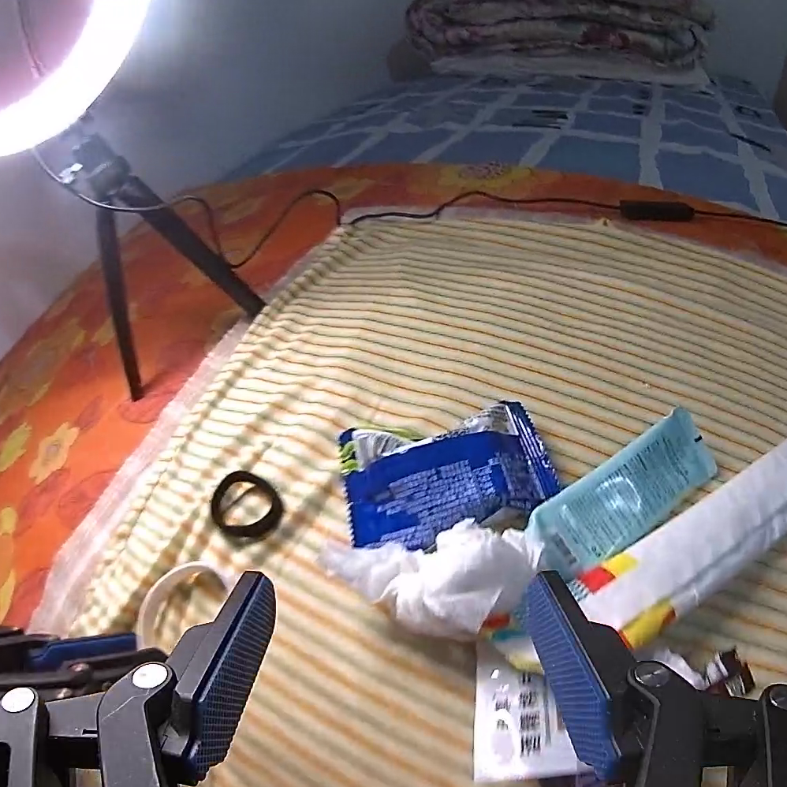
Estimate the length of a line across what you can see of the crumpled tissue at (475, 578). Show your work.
Real span ≈ 6.7 cm
Opposite edges: (364, 598), (538, 567)
Span in pixels = √((538 - 364)² + (598 - 567)²) = 177 px
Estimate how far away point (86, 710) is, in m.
0.065
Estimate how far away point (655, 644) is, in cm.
15.7
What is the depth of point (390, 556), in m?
0.185
